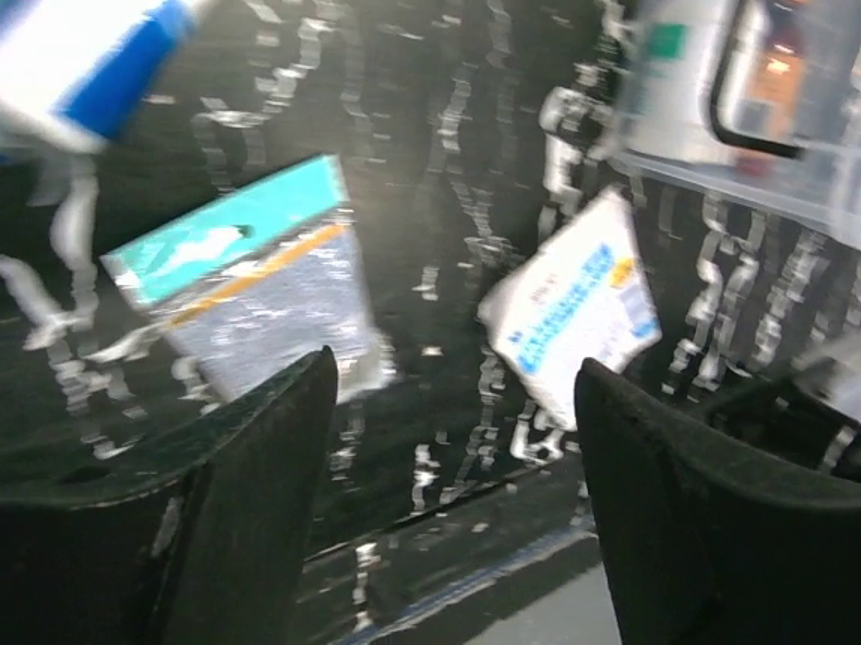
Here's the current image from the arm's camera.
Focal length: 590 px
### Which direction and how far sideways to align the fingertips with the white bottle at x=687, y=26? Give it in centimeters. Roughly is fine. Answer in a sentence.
The side offset from the fingertips to the white bottle at x=687, y=26 works out to 10 cm right.

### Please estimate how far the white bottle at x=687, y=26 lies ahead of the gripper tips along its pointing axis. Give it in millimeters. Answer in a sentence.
Measured along the approach axis, the fingertips are short of the white bottle at x=687, y=26 by 166 mm.

